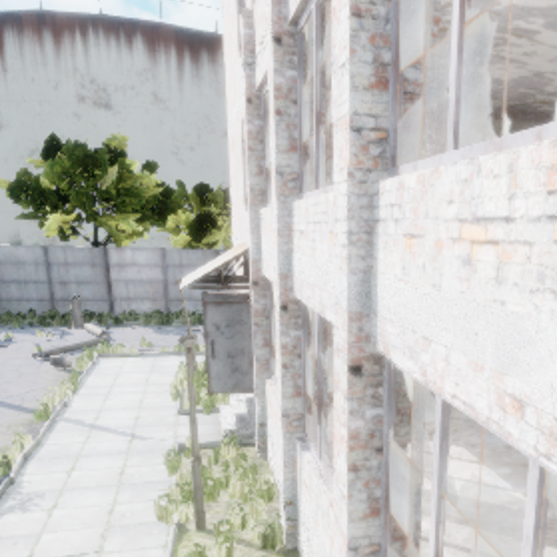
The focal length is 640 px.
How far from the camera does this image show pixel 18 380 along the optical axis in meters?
23.0

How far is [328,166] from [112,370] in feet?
43.1

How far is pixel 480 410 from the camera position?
311 cm

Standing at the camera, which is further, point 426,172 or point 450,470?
point 450,470

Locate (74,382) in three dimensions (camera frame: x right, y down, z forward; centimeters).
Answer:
(-599, 336, 2110)

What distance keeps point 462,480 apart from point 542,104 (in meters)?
9.11

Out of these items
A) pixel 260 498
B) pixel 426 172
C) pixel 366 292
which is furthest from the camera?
pixel 260 498

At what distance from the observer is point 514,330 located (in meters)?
2.77

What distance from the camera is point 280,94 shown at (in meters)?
9.57

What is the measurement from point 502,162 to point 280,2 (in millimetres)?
7229

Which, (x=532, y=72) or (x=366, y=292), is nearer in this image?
(x=366, y=292)

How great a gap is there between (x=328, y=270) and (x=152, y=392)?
15.1 m

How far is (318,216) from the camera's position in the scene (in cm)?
758

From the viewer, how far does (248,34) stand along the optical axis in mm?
13928

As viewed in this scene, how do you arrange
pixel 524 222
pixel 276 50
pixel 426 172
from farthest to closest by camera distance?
pixel 276 50
pixel 426 172
pixel 524 222

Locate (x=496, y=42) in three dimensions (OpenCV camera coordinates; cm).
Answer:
(343, -357, 1038)

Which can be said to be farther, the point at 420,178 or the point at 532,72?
the point at 532,72

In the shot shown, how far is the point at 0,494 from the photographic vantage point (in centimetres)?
1285

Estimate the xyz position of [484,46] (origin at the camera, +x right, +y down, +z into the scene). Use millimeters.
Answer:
(3322, -3587, 10644)

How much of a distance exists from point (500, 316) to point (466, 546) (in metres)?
5.60

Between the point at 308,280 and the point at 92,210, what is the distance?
110 ft

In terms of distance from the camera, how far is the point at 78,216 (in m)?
42.0

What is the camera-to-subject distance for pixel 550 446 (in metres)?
2.40
